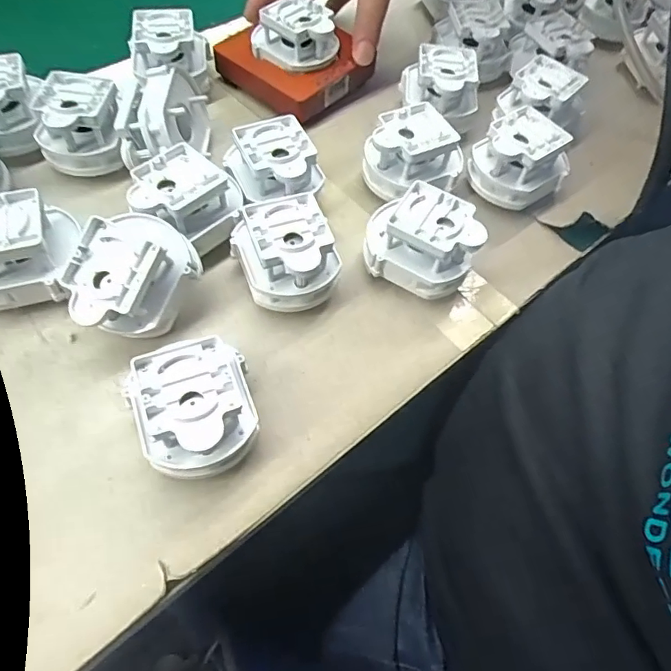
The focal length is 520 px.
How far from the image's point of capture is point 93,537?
25.5cm

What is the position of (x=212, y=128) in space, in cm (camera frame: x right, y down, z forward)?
(-9.4, -15.8, 39.6)

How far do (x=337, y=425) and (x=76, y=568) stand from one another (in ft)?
0.48

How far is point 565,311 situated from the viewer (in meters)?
0.31

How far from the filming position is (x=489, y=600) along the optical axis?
31.5 cm

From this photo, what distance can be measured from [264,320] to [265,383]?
44 mm

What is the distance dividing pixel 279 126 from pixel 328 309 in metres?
0.13

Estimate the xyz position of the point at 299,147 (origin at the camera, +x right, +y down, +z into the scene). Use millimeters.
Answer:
(-23, -122, 338)

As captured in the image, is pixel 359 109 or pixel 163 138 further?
pixel 359 109

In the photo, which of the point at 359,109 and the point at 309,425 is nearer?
the point at 309,425

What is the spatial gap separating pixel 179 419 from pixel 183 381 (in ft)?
0.07

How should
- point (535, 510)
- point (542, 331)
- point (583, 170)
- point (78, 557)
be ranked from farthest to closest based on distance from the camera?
point (583, 170)
point (542, 331)
point (535, 510)
point (78, 557)

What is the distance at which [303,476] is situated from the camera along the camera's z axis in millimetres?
280

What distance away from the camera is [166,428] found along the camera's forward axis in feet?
0.77

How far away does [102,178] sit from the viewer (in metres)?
0.36

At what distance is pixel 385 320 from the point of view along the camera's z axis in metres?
0.33

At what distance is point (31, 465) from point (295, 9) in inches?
14.48

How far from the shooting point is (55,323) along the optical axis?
1.015ft

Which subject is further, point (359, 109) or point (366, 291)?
point (359, 109)

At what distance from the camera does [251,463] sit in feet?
0.92

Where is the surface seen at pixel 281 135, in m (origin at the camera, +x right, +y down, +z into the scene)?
(-0.035, -0.131, 0.340)

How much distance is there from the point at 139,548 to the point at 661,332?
0.27m

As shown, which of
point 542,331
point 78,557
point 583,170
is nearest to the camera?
point 78,557
